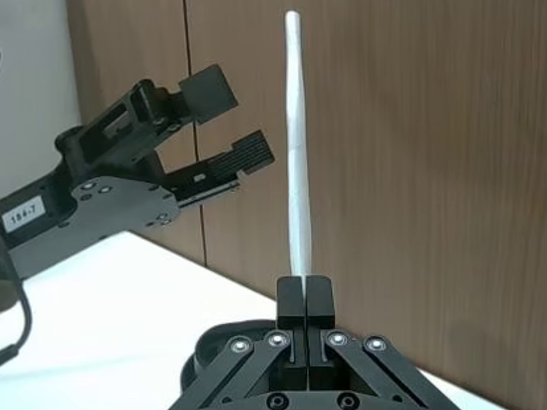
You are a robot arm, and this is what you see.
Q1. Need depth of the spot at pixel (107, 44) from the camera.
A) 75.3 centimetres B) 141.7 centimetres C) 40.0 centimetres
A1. A

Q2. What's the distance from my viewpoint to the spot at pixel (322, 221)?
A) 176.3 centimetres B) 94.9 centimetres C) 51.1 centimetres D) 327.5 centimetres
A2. C

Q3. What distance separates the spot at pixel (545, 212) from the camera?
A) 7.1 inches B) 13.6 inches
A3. B

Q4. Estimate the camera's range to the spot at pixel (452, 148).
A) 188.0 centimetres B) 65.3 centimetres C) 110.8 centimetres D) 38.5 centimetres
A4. D

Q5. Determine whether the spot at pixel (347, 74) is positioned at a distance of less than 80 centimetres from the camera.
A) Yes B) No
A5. A

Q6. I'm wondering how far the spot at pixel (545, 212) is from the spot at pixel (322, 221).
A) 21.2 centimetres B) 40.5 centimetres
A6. A

